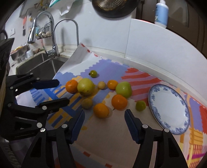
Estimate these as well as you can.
### Depth to the glossy orange located at x=101, y=110, please. In mm, please. Just the number.
169

### From this vantage point, how far off is the glazed blue-rimmed plate located at x=168, y=108? In mm, please. Just the number.
202

### Relative to the camera, is point x=80, y=83 farther off than the patterned foam mat located at x=110, y=136?
Yes

### How far off is point x=132, y=70 from whoever took this picture? In mm, please. Just the number.
350

### For this image, determine the depth of point x=128, y=84. In mm, please. Just the number.
208

### Which is closest to the camera between point x=54, y=67 and point x=44, y=105?
point x=44, y=105

### How far is the patterned foam mat located at x=110, y=136 away from the glossy orange located at x=101, y=110? In mm, please. Just the number.
61

### What distance is point x=138, y=24 from the camera at? In mm, please. Just the number.
228

